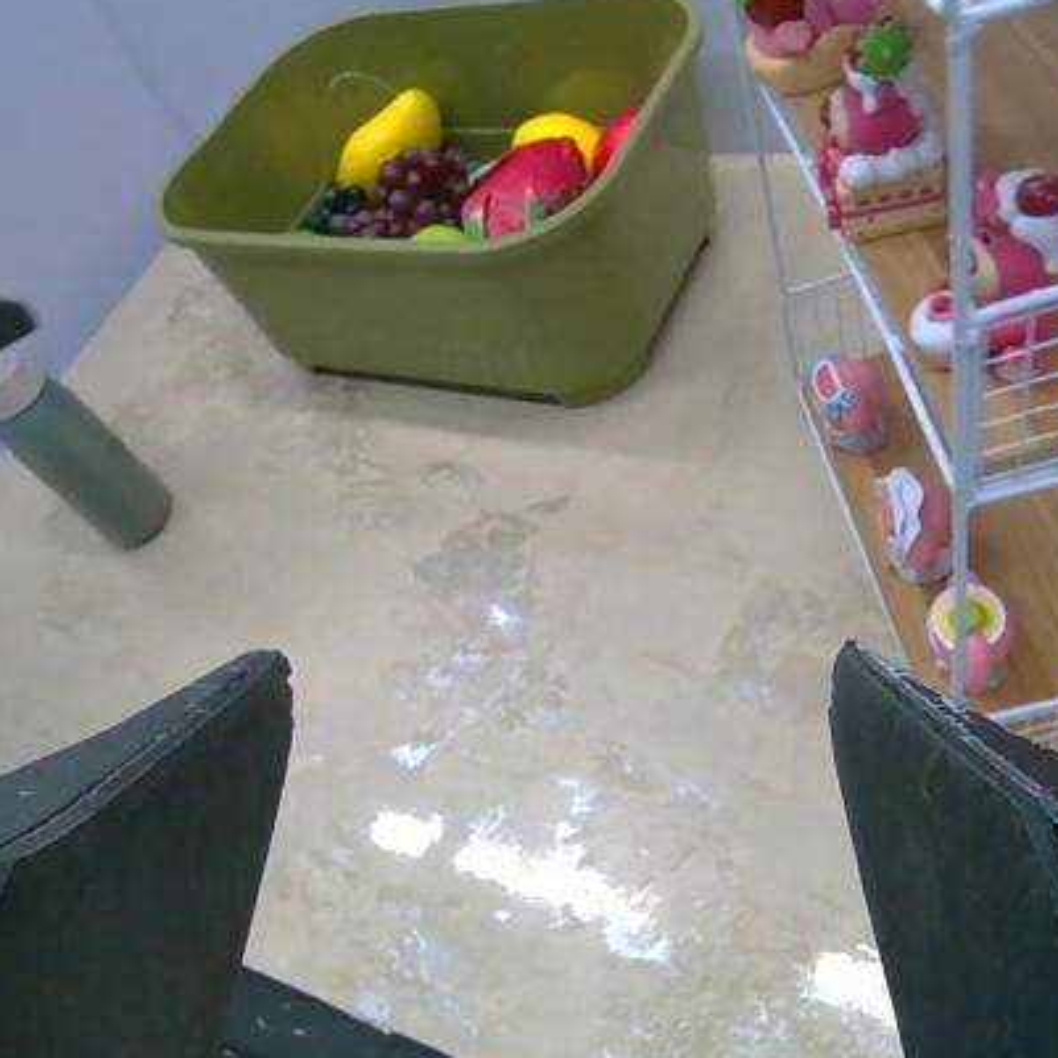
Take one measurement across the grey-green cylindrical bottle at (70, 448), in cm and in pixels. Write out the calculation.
True size ≈ 5.8 cm
Edge pixels: (41, 478), (99, 420)
Size in the image = √((99 − 41)² + (478 − 420)²) = 82 px
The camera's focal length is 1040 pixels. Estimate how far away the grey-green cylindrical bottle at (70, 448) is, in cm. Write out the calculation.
Depth = focal length × true size / size in the image = 1040 × 5.8 / 82 = 73.6 cm
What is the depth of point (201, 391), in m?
0.896
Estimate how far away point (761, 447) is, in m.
0.670
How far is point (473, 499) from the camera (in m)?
0.721
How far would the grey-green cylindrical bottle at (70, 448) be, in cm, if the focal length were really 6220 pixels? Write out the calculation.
Depth = focal length × true size / size in the image = 6220 × 5.8 / 82 = 440.0 cm
